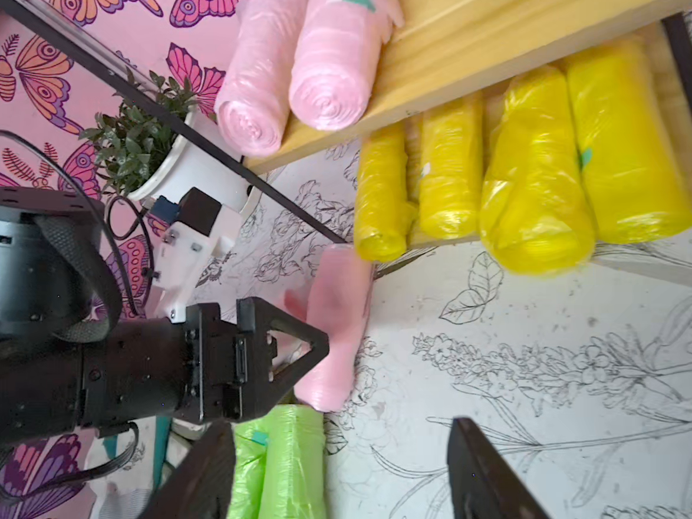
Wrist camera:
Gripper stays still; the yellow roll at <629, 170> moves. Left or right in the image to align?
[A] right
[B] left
B
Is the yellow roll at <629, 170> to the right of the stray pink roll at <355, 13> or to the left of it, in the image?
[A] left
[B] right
B
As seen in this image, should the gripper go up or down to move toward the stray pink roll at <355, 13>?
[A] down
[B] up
B
